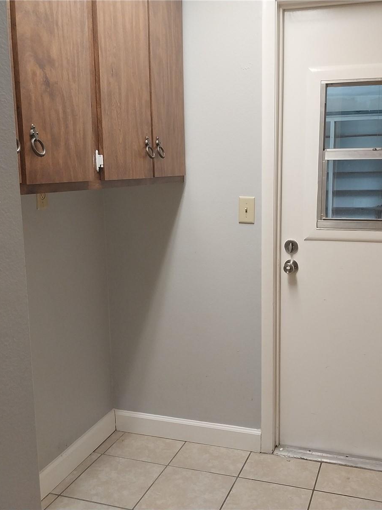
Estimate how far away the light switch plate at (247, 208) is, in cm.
227.8
